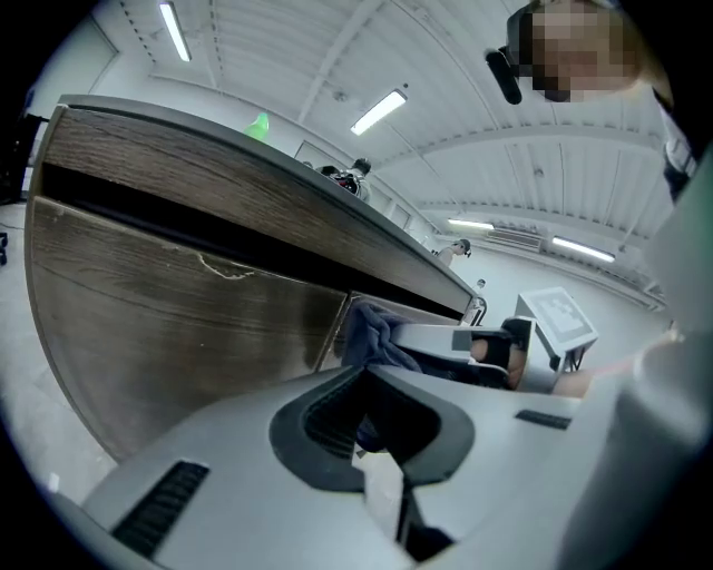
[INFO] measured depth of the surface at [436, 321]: 33.6 cm
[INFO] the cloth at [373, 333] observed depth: 15.3 cm
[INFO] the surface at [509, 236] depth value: 302.9 cm
